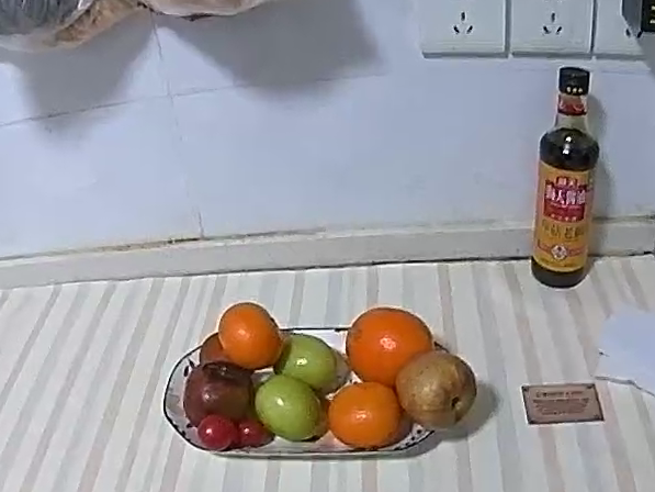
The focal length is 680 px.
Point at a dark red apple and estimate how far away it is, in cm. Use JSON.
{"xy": [218, 390], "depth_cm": 58.6}
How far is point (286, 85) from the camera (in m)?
0.668
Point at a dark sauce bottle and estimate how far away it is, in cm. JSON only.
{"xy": [563, 182], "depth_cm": 65.0}
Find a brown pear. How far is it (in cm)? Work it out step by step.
Pixel: (436, 388)
Edge pixels: (419, 353), (455, 425)
Size in pixels = √((455 − 419)² + (425 − 353)²) = 80 px
True size ≈ 6.6 cm
Depth = focal length × true size / size in pixels = 680 × 6.6 / 80 = 56.1 cm
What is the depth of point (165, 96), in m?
0.680
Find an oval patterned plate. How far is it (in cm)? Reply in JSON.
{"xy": [308, 450], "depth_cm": 59.3}
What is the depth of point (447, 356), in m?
0.553
